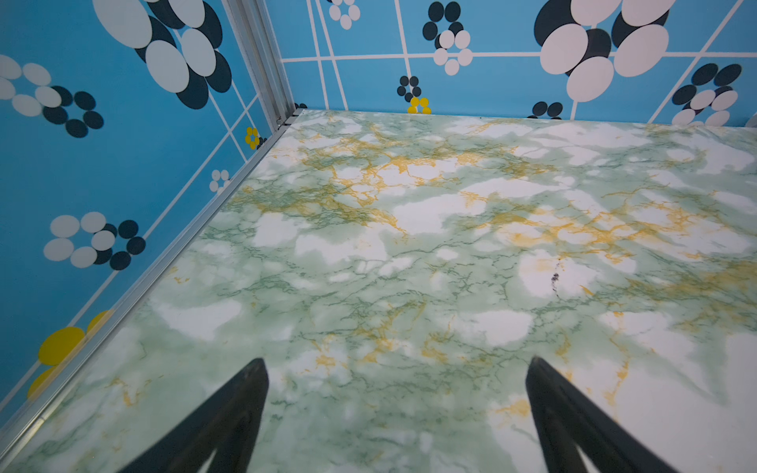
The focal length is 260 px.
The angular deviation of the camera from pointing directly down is 41°.
